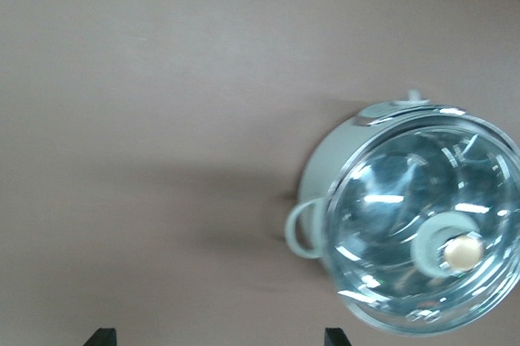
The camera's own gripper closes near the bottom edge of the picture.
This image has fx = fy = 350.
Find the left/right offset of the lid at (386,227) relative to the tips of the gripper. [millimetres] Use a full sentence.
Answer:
The arm's lateral step to align the jaws with the lid at (386,227) is 206 millimetres right.
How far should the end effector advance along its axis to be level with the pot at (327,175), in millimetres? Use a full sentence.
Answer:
The remaining forward travel before the fingers are even with the pot at (327,175) is 232 millimetres.
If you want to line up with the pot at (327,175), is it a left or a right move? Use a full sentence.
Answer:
Relative to the end effector, the pot at (327,175) falls on the right.
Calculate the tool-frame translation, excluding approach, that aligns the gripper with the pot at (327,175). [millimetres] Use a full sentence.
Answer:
Aligning the claw with the pot at (327,175) in the gripper frame takes 102 millimetres right and 72 millimetres up.
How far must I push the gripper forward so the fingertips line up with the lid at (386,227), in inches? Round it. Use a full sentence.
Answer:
The approach-axis offset between the TCP and the lid at (386,227) is 13 inches.
